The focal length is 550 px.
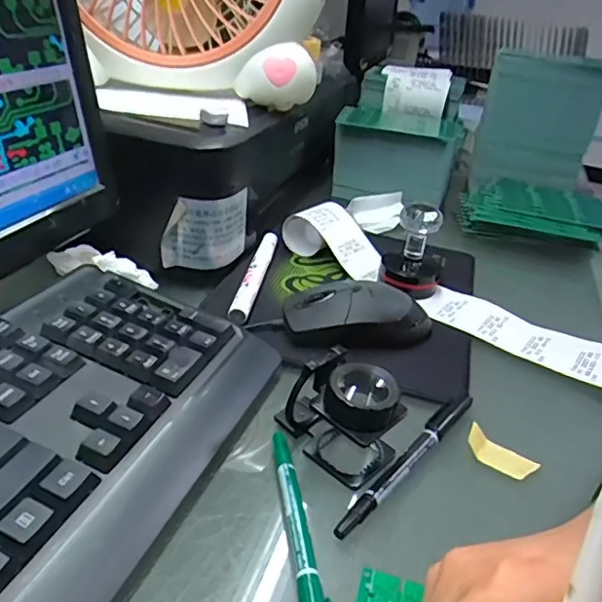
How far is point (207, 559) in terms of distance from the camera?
0.840 ft

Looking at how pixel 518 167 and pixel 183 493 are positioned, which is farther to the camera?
pixel 518 167

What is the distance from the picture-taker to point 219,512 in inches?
10.95

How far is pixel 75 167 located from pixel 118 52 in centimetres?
14.3

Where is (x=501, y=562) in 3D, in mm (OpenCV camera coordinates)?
(61, 79, 168)

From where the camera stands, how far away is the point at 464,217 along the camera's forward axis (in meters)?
0.635

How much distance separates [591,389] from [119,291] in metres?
0.336

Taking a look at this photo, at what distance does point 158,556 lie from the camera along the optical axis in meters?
0.257

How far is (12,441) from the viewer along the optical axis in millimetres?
260

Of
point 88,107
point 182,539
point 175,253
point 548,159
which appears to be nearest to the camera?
point 182,539

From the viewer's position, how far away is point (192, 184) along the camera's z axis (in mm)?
422

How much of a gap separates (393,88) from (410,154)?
0.161 metres

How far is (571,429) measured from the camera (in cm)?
36.2

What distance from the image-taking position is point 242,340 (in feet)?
1.228

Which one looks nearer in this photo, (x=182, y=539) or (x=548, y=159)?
(x=182, y=539)

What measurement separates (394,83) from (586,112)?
249 mm

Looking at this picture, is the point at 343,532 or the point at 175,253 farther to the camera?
the point at 175,253

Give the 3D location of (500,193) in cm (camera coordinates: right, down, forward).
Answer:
(23.6, -12.7, 65.5)

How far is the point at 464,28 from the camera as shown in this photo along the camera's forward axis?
155.3 centimetres

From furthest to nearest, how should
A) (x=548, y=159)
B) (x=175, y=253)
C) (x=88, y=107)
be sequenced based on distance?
(x=548, y=159) > (x=175, y=253) > (x=88, y=107)

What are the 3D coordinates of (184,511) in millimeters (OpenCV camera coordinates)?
(-59, 107, 279)

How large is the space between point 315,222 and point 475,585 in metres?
0.385

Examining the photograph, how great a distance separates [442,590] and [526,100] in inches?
25.65
